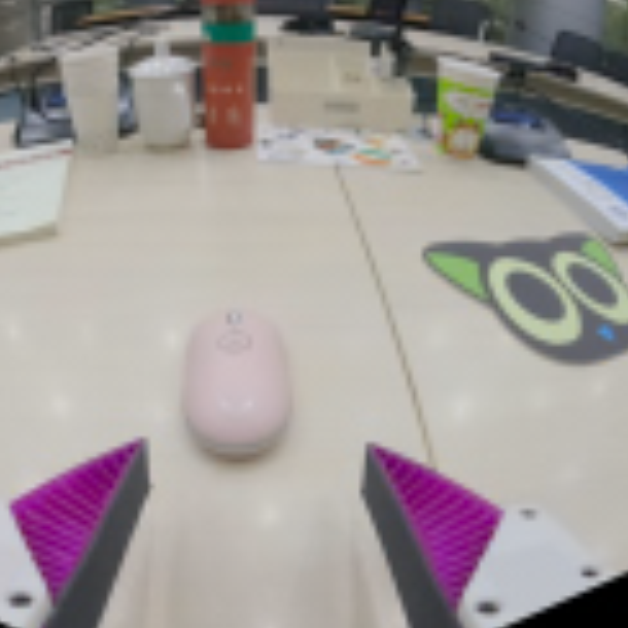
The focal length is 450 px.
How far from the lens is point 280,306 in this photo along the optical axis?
1.073ft

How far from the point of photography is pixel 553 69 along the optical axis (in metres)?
1.576

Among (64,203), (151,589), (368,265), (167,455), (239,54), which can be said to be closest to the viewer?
(151,589)

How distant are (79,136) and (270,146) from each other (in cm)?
25.3

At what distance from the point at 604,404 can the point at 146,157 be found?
1.825 feet

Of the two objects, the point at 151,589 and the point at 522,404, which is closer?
the point at 151,589

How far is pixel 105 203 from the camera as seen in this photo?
0.418 m

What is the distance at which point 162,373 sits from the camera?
0.268 meters

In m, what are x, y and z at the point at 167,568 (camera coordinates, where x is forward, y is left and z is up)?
(0.179, 0.064, -0.122)

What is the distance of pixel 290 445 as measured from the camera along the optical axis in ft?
0.792

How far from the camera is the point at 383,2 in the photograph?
2.389m

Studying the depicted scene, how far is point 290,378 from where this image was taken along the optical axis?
0.908 feet

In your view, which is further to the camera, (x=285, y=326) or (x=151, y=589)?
(x=285, y=326)

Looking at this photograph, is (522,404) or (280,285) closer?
(522,404)

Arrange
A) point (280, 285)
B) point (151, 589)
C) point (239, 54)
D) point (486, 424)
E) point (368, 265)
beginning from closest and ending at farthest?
1. point (151, 589)
2. point (486, 424)
3. point (280, 285)
4. point (368, 265)
5. point (239, 54)

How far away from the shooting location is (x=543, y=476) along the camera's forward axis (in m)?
0.233

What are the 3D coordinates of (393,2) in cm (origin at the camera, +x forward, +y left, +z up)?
(240.4, -59.4, 200.9)

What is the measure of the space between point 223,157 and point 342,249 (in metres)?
0.233

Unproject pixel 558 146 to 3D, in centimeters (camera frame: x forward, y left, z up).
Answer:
(62.6, -41.4, 26.3)

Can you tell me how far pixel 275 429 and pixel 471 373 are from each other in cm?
14.4

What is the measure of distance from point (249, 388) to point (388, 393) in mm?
91

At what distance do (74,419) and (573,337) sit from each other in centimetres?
36.9

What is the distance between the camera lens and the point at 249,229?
1.316 feet
